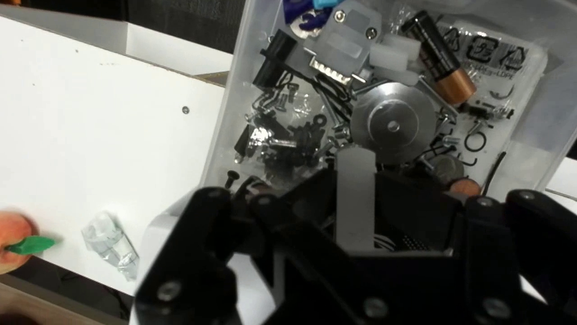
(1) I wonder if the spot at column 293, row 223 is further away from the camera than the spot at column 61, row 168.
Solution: no
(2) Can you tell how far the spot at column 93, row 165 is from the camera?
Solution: approx. 39.2 cm
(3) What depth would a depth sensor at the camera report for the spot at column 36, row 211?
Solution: approx. 43.5 cm
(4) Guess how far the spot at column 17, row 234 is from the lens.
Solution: approx. 41.6 cm
